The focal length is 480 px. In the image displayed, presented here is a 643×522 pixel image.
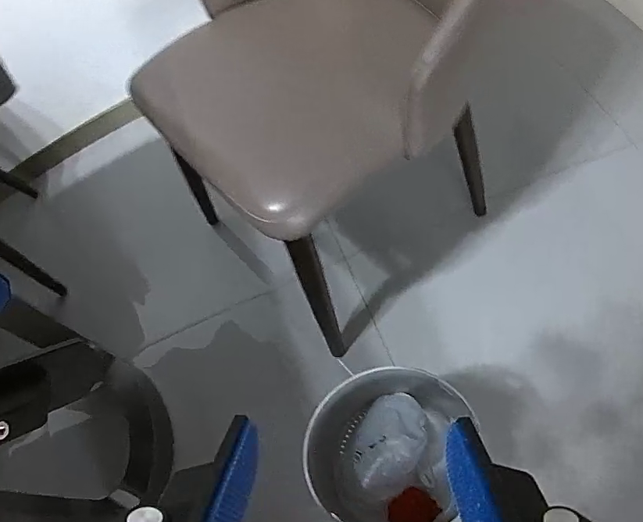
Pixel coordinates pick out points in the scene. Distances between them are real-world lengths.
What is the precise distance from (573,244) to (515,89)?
473mm

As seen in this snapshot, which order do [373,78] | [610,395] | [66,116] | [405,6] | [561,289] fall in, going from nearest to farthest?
[373,78] < [405,6] < [610,395] < [561,289] < [66,116]

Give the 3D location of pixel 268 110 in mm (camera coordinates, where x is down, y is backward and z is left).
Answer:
(-194, -598, 69)

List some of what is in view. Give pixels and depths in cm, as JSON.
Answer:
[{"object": "red crumpled wad", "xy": [412, 504], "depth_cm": 68.9}]

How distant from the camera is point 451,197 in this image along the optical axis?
1010 mm

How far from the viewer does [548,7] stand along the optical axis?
1.29m

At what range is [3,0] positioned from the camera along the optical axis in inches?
33.50

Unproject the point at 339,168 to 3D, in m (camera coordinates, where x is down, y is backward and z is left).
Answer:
(-0.106, -0.542, -0.020)

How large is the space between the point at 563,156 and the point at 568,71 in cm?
33.3

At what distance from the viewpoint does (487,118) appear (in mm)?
1097

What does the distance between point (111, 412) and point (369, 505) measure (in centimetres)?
59.4

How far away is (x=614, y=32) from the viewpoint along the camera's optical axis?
119.3 centimetres

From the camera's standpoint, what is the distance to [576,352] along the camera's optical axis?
2.637 feet

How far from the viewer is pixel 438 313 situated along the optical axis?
2.939 ft

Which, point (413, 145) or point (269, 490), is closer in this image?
point (413, 145)

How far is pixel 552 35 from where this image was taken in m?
1.22

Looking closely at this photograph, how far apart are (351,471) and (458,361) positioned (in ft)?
0.98

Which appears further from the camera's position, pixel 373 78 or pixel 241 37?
pixel 241 37
